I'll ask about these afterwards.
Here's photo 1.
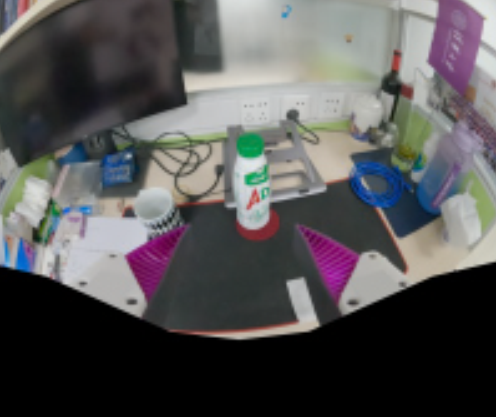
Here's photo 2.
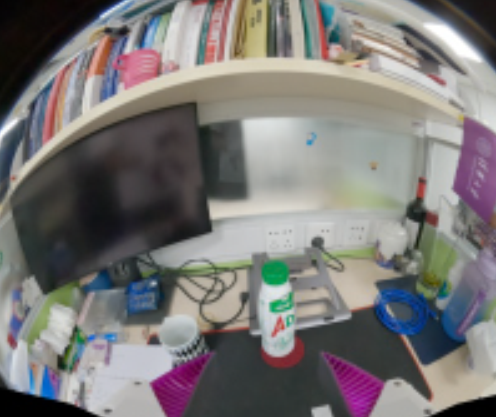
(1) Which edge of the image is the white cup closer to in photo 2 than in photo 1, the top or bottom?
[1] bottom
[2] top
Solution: [1]
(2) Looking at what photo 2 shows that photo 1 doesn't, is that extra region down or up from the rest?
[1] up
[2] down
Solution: [1]
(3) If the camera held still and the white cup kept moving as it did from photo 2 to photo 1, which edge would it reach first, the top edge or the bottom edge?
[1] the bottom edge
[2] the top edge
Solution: [2]
